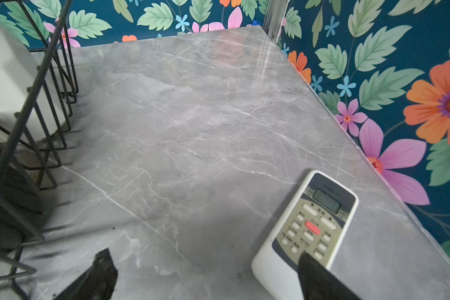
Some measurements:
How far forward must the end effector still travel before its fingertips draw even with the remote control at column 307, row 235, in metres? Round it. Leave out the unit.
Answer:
0.06
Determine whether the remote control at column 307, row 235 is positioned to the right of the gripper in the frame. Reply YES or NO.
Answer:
YES
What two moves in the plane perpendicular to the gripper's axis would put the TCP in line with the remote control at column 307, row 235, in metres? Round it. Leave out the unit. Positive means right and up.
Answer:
(0.10, -0.05)
